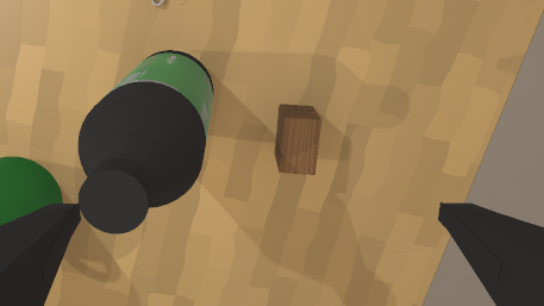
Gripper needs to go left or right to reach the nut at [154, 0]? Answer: left
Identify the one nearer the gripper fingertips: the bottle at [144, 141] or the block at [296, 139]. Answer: the bottle
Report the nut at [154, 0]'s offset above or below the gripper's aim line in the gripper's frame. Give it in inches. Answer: up 1.6 inches
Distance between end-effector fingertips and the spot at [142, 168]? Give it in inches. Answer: 3.5 inches
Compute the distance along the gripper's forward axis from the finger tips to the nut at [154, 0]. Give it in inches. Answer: 9.8 inches
